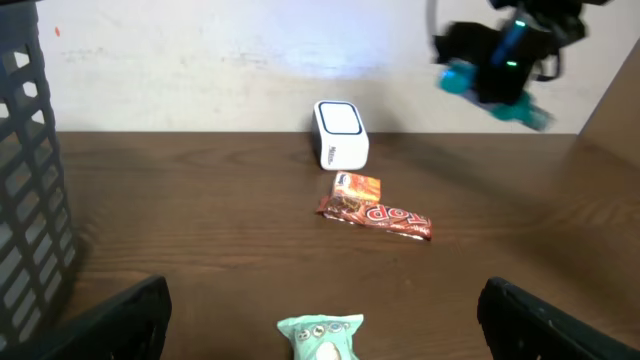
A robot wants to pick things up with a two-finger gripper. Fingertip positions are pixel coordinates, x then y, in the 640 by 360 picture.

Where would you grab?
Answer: [[328, 189], [382, 202]]

